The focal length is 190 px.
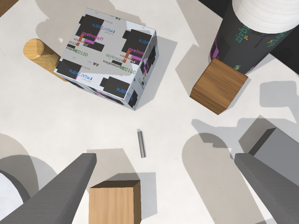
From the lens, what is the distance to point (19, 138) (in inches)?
11.18

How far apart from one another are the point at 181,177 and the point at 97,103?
156 millimetres

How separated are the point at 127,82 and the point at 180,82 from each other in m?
0.092

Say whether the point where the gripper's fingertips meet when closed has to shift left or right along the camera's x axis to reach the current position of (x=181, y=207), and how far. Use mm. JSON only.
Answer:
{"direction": "right", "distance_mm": 31}

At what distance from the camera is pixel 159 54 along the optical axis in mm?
284

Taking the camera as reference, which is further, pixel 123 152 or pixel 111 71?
pixel 123 152

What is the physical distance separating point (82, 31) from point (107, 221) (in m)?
0.217

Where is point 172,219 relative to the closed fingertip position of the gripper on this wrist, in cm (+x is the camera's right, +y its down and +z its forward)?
(2.0, 11.1, 14.1)

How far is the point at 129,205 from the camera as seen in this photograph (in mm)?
203

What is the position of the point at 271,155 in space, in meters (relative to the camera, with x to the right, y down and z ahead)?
(0.141, 0.050, 0.221)

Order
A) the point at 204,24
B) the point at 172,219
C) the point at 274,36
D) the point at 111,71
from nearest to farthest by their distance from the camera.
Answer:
the point at 274,36
the point at 111,71
the point at 172,219
the point at 204,24

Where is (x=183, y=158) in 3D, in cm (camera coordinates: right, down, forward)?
(4.5, 6.1, 25.3)

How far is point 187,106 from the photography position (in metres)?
0.265

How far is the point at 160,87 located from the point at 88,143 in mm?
129

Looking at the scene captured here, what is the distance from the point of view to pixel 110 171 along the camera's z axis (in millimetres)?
261

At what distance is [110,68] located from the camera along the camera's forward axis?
0.217 meters

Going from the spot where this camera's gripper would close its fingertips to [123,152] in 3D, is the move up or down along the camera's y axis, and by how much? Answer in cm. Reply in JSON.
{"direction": "down", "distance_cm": 3.2}

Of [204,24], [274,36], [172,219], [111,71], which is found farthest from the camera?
[204,24]

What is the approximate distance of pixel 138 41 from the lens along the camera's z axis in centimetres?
22.0

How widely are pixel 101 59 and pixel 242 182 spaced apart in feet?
0.745

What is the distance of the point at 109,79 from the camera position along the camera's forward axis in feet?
0.705

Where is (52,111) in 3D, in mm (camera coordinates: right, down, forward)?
(-144, 0, 286)

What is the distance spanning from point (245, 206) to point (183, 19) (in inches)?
10.65

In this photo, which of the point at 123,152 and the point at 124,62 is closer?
the point at 124,62

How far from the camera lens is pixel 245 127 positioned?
9.90 inches

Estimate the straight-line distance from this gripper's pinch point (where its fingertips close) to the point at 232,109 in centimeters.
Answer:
19.0

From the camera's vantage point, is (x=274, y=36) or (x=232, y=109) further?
(x=232, y=109)
